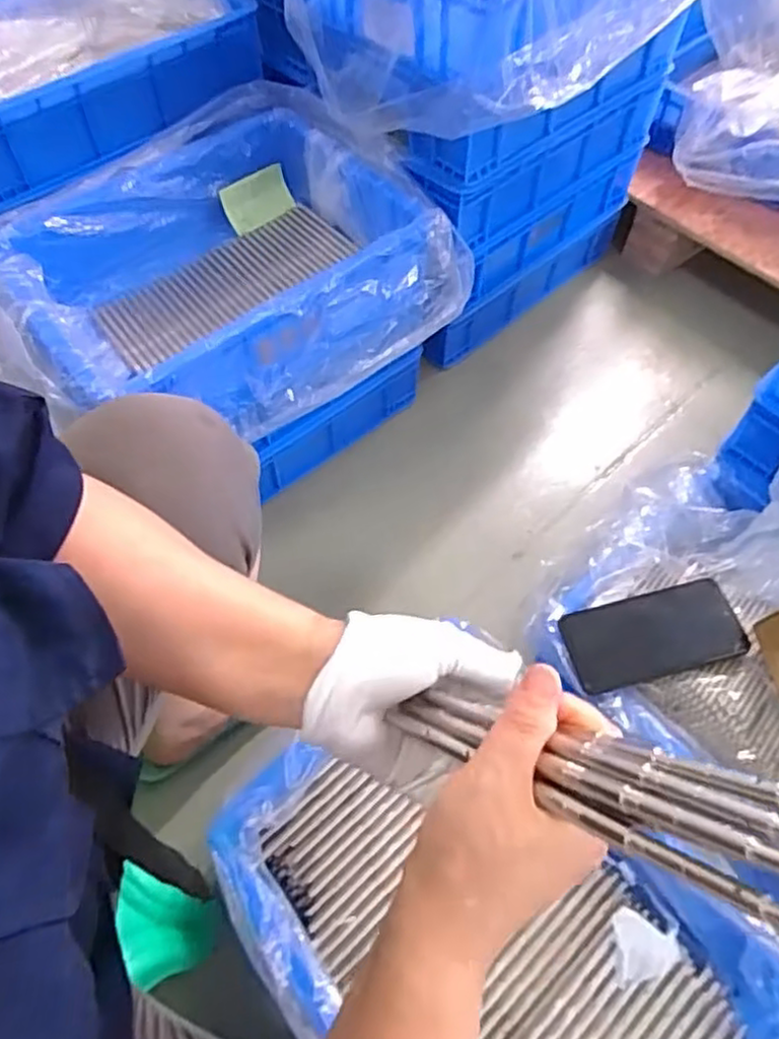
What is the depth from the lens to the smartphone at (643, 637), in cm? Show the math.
Opposite edges: (568, 659), (737, 615)
True size across the view ≈ 16.9 cm
Size in the image = √((737 - 568)² + (659 - 615)²) = 175 px
Focal length ≈ 690 px
Distance from the camera = focal length × true size / size in the image = 690 × 16.9 / 175 = 66.6 cm
